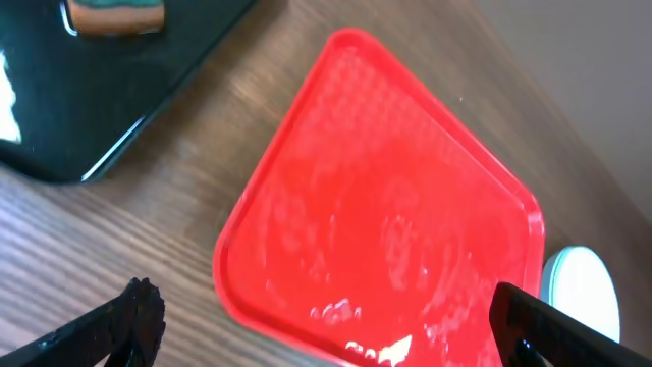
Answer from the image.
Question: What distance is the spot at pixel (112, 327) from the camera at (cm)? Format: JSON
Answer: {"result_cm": 7}

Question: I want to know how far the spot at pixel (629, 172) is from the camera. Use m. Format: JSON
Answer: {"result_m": 0.66}

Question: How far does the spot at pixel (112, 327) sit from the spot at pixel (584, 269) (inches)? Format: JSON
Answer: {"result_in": 25}

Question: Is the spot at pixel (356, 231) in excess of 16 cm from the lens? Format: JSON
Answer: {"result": true}

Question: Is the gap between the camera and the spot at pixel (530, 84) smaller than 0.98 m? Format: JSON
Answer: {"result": true}

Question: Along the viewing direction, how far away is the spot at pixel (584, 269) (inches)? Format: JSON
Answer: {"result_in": 20}

